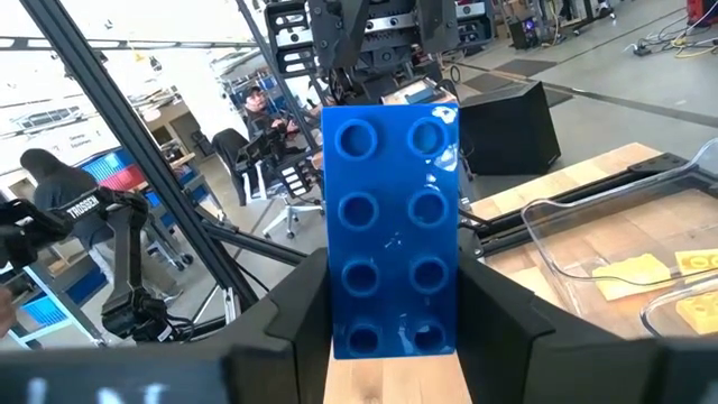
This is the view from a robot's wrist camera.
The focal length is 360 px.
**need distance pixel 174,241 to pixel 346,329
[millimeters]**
4113 millimeters

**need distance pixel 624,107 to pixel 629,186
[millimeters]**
2739 millimeters

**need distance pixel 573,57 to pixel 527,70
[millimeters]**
513 millimeters

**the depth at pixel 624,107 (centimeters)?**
263.3 centimeters

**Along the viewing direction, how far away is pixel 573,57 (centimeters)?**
430.4 centimeters

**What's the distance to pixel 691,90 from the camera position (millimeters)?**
2414 millimeters

